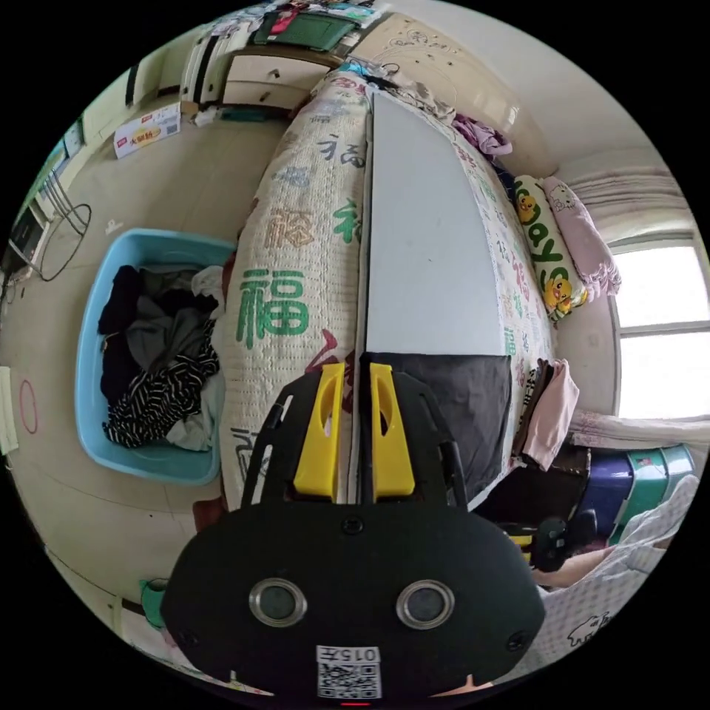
Please tell me the depth of pixel x=530, y=456 as seen from the camera. Reply in plain English.
The distance between the lens and pixel x=530, y=456 is 555 millimeters.
Please tell me the depth of pixel x=341, y=321 as seen from the camera. Reply in plain English.
The distance between the lens and pixel x=341, y=321 is 273 millimeters.
Please tell me the depth of pixel x=228, y=432 as seen from the camera. Reply in plain English.
The distance between the lens and pixel x=228, y=432 is 215 millimeters.
Please tell me the depth of pixel x=532, y=420 as seen from the camera. Reply in plain English.
The distance between the lens and pixel x=532, y=420 is 575 millimeters.
Please tell me the depth of pixel x=317, y=293 as seen from the camera. Reply in plain English.
The distance between the lens and pixel x=317, y=293 is 262 millimeters.
